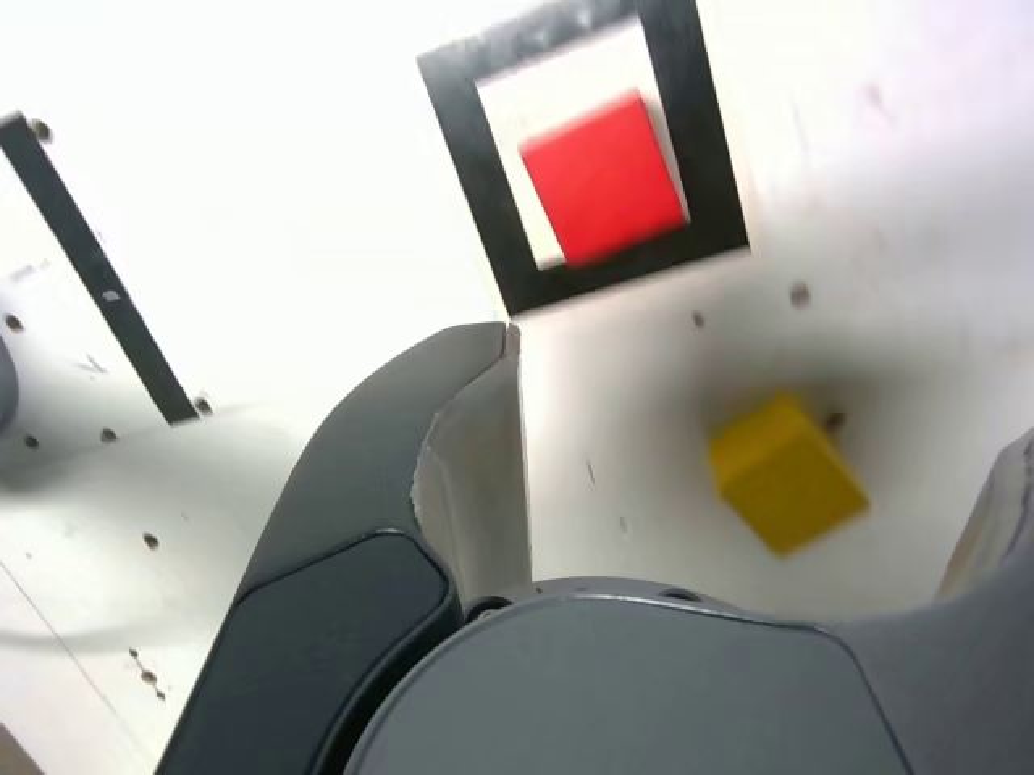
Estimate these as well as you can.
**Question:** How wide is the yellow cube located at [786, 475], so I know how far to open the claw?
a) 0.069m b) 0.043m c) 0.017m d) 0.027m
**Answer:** b

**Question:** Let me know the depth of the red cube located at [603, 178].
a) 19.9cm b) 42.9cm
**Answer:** a

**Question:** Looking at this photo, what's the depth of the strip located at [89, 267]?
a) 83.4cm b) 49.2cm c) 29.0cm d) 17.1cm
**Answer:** c

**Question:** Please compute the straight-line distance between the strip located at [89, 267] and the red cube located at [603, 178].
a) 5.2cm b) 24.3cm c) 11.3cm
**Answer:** b

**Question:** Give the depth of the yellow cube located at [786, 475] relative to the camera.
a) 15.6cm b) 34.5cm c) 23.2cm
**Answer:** c

